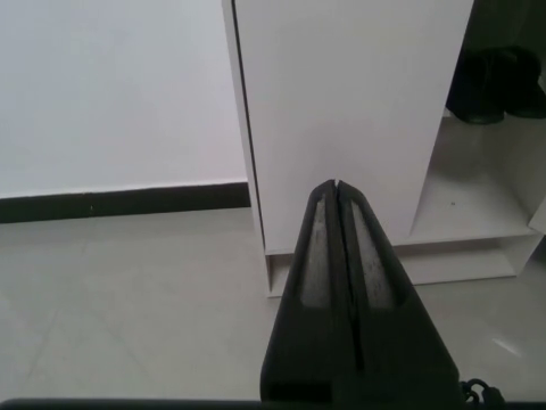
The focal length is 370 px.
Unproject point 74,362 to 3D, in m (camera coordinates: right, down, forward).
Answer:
(-0.370, 0.296, 0.729)

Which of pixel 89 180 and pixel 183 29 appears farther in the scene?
pixel 89 180

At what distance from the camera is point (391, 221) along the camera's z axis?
63.5 cm

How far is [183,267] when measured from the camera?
0.867m

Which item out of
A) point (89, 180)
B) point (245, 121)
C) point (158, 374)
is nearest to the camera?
point (245, 121)

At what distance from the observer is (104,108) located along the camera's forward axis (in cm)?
80.7

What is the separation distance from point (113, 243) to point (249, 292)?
36.6 centimetres

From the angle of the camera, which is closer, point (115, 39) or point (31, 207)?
point (115, 39)

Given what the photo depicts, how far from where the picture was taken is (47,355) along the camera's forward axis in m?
0.744

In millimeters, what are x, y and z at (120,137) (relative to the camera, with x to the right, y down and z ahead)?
(-332, -148, 851)

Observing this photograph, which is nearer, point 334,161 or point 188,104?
point 334,161

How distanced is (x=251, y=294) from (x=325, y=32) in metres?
0.556

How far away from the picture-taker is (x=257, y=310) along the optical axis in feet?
2.548

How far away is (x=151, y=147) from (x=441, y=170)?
657 millimetres

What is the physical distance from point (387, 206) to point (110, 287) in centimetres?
61.5

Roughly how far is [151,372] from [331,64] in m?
0.614

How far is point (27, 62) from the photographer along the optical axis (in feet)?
2.430

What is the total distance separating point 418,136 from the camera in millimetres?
518

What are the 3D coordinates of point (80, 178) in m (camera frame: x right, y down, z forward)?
(-0.451, -0.062, 0.922)

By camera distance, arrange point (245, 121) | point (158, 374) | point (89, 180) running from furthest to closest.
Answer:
1. point (89, 180)
2. point (158, 374)
3. point (245, 121)

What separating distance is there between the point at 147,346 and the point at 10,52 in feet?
1.966

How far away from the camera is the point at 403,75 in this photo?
0.454 m

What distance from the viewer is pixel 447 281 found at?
78.9 centimetres
